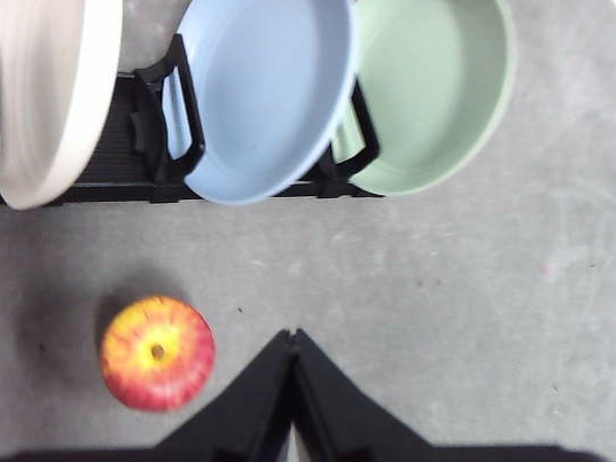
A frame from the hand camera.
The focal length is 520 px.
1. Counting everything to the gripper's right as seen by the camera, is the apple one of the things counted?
no
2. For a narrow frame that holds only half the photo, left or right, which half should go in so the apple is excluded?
right
